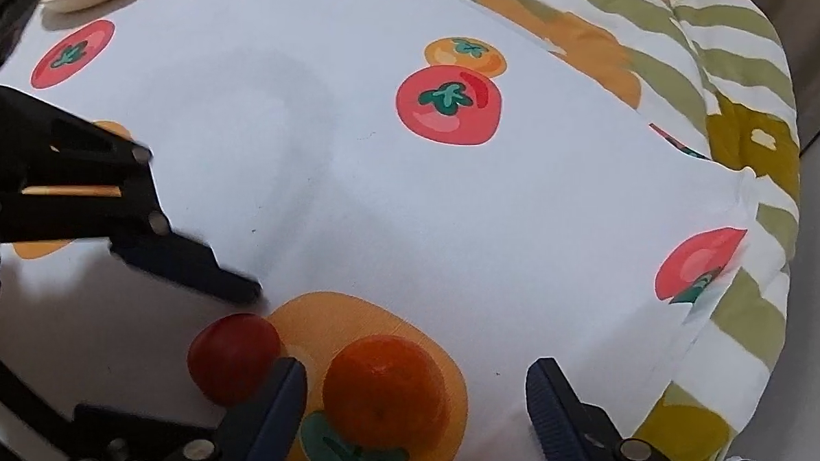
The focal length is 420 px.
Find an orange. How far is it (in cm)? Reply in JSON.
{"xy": [383, 391], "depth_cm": 12.0}
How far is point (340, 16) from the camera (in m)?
0.240
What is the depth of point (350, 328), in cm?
15.8
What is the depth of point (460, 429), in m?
0.145
